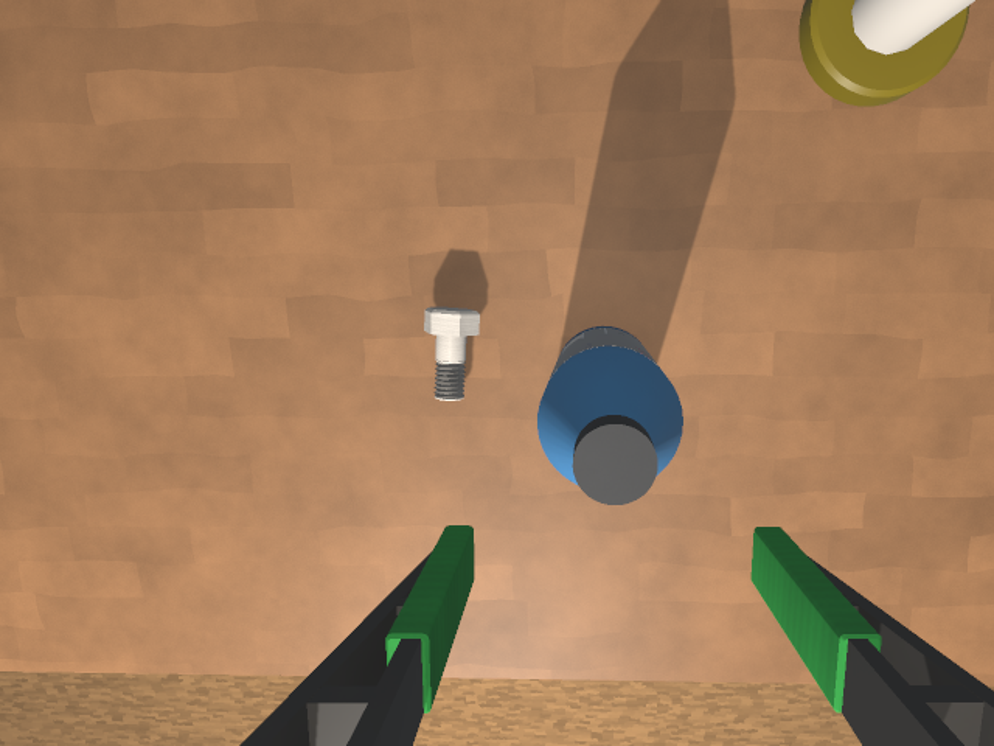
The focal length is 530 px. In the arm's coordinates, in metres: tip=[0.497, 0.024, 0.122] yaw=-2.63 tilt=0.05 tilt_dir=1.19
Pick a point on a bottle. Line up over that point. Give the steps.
Bottle: pixel (609, 440)
Going straight down, the gripper lands at: (605, 448)
Error right in the picture ≈ 0.001 m
Error up in the picture ≈ 0.003 m
Picture right, in the arm's axes = (cos(yaw), sin(yaw)) = (cos(-2.63), sin(-2.63)) = (-0.872, -0.490)
Picture up, in the arm's axes = (-sin(yaw), cos(yaw)) = (0.490, -0.872)
Move = error right × picture right + error up × picture up = 0.001 × (-0.872, -0.490) + 0.003 × (0.490, -0.872) = (0.001, -0.003) m
Target = tip + move = (0.497, 0.024) + (0.001, -0.003) = (0.498, 0.021) m
Length of the move = √(0.001² + (-0.003)²) = 0.003 m
Lined up to begin with (within 0.02 m)? 0.003 < 0.02, so yes
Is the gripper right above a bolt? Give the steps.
Bolt: pixel (451, 347)
Going straight down, the gripper lands at: (605, 448)
Error right in the picture ≈ -0.095 m
Error up in the picture ≈ 0.014 m
Picture right, in the arm's axes = (cos(yaw), sin(yaw)) = (cos(-2.63), sin(-2.63)) = (-0.872, -0.490)
Picture up, in the arm's axes = (-sin(yaw), cos(yaw)) = (0.490, -0.872)
Move = error right × picture right + error up × picture up = -0.095 × (-0.872, -0.490) + 0.014 × (0.490, -0.872) = (0.090, 0.034) m
Target = tip + move = (0.497, 0.024) + (0.090, 0.034) = (0.587, 0.058) m
Length of the move = √(0.090² + 0.034²) = 0.096 m
Lined up (within 0.02 m)? 0.096 ≥ 0.02, so no
